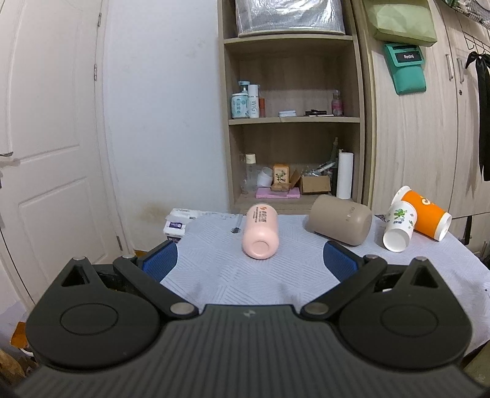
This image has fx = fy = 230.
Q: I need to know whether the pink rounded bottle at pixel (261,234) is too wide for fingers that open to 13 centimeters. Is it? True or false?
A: false
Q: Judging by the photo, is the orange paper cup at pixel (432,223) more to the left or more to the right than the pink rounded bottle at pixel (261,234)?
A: right
